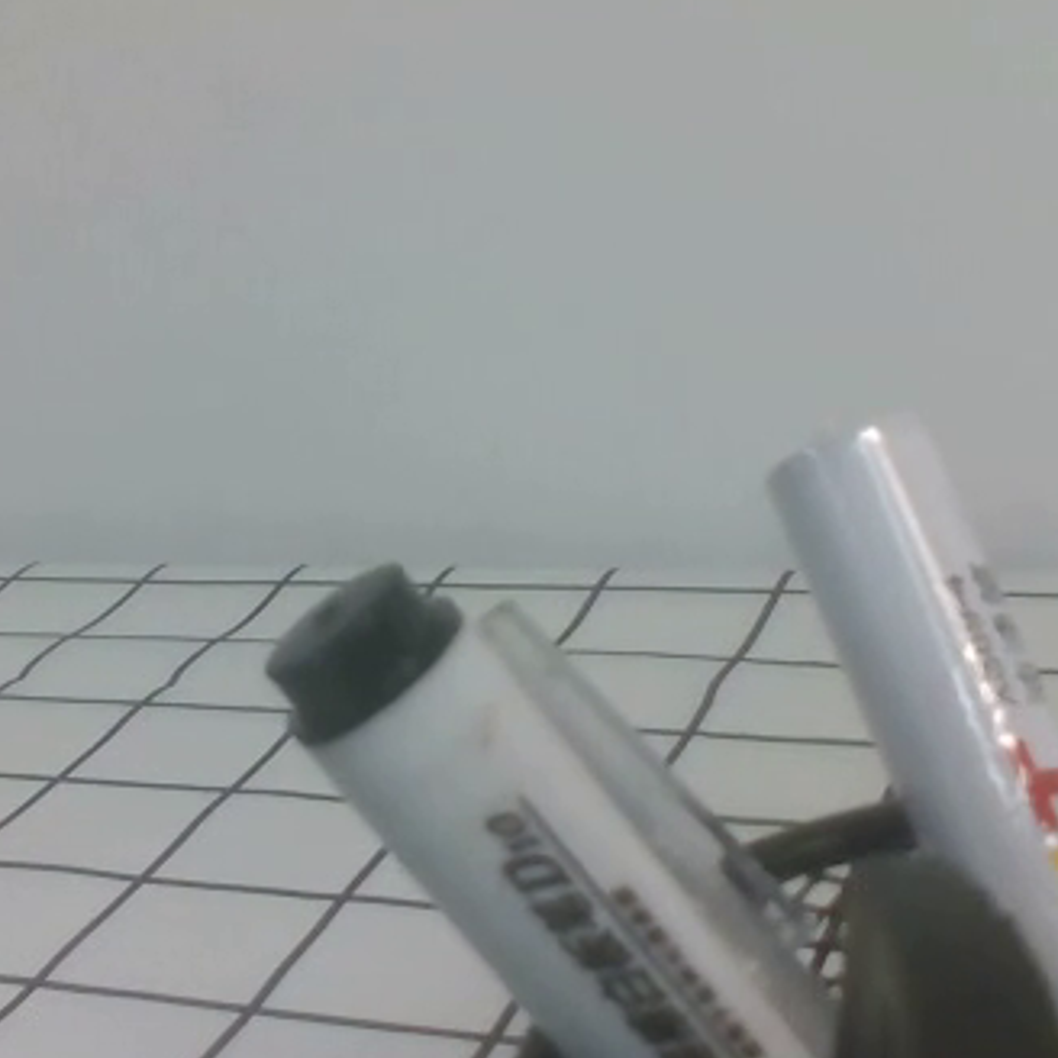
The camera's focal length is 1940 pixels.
hey, quick one: which side does the black cap at (366, 656) need to scoot toward to be centred horizontally in the picture?
Answer:
right
I need to know whether the black cap at (366, 656) is too wide for fingers that open to 2.4 cm. Is it?
Answer:
No.
